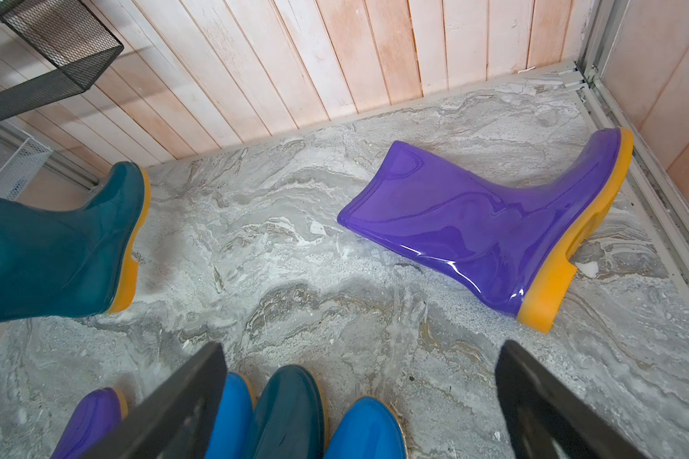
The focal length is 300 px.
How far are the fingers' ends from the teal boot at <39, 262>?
16.5 inches
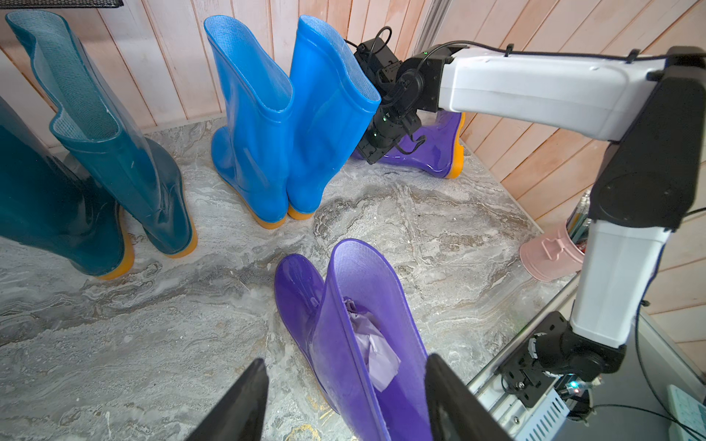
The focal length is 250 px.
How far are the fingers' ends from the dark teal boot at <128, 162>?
10.2 inches
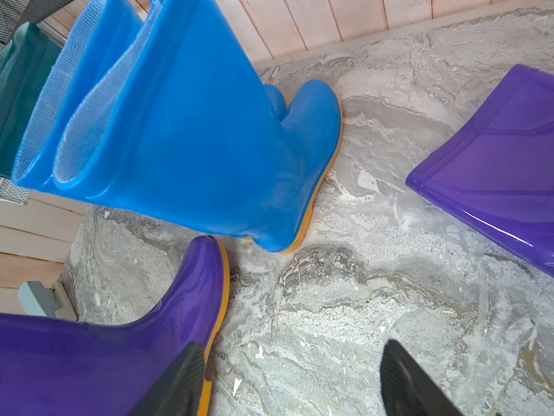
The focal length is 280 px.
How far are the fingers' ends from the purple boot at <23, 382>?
10.2 inches
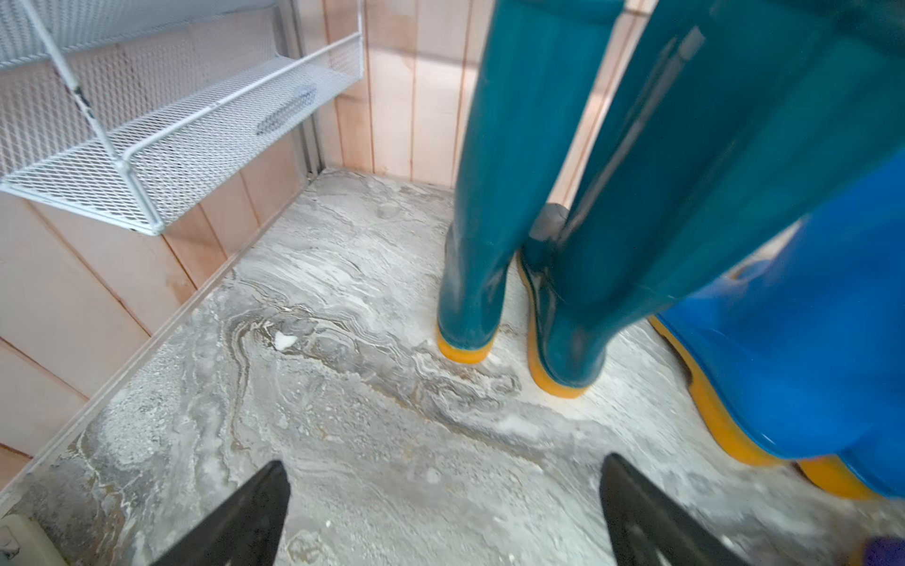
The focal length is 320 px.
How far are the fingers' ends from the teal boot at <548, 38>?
5.3 inches
